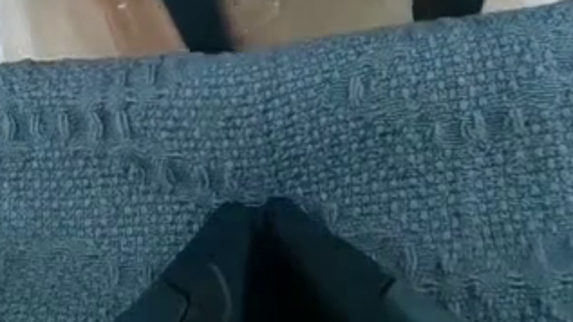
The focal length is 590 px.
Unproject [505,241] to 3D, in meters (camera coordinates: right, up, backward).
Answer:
(0.035, -0.013, -0.101)

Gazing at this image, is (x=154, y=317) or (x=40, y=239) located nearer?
(x=154, y=317)

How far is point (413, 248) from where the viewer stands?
0.10 m

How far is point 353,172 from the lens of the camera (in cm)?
10.4

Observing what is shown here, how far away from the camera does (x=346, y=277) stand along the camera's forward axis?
77mm

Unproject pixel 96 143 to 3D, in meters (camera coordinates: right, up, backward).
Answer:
(-0.035, 0.003, -0.105)

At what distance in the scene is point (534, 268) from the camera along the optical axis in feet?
0.33

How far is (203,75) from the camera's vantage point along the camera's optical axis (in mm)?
110

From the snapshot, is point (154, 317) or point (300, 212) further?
point (300, 212)

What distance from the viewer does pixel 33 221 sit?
0.10 m

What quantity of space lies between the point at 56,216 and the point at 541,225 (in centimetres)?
8.2

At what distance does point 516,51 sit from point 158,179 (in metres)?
0.07

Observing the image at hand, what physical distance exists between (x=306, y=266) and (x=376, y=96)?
0.04 m

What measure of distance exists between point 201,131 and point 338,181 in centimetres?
2.6

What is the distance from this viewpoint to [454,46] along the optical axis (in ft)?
0.36

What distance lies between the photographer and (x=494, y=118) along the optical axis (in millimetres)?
106

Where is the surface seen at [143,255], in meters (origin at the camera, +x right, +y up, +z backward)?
(-0.025, -0.016, -0.100)

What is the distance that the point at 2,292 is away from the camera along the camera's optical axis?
97mm

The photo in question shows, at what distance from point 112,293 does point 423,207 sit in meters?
0.05

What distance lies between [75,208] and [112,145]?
0.044ft
